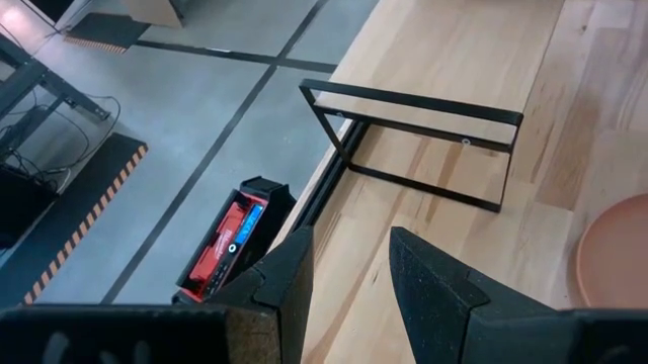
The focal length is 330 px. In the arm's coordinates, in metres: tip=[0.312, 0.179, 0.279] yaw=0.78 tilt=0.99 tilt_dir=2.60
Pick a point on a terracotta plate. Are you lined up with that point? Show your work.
Terracotta plate: pixel (616, 253)
Where the gripper would land if lowered straight down: (437, 351)
Offset right in the picture ≈ 0.185 m
Offset up in the picture ≈ 0.077 m
Picture right, in the arm's axes = (cos(yaw), sin(yaw)) = (cos(0.78), sin(0.78)) = (0.711, 0.703)
Picture up, in the arm's axes = (-sin(yaw), cos(yaw)) = (-0.703, 0.711)
Move = offset right × picture right + offset up × picture up = 0.185 × (0.711, 0.703) + 0.077 × (-0.703, 0.711) = (0.077, 0.185) m
Target = tip + move = (0.312, 0.179) + (0.077, 0.185) = (0.389, 0.364) m
Distance to move = √(0.077² + 0.185²) = 0.200 m
Lined up (within 0.02 m)? 0.200 ≥ 0.02, so no
